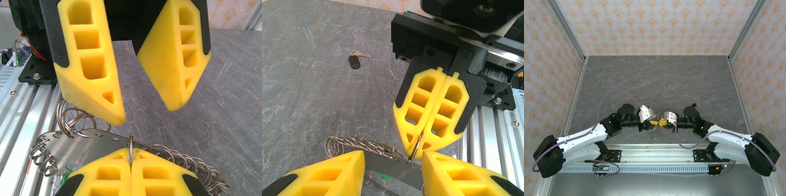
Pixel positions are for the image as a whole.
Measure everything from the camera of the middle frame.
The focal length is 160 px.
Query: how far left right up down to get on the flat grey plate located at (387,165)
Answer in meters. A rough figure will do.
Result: 0.00 m left, then 0.03 m down
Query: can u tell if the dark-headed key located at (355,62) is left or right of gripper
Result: left
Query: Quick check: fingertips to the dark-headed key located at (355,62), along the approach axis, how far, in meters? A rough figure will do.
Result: 0.31 m
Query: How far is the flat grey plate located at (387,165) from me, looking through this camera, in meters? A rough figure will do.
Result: 0.13 m
